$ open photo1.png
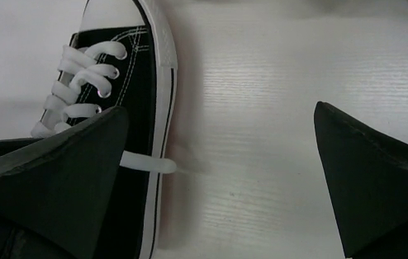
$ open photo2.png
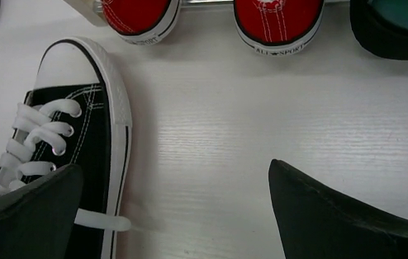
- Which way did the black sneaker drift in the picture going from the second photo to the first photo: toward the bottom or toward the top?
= toward the top
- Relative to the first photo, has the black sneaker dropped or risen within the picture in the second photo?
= dropped
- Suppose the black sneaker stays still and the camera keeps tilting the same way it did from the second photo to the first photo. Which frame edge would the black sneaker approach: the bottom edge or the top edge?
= the top edge
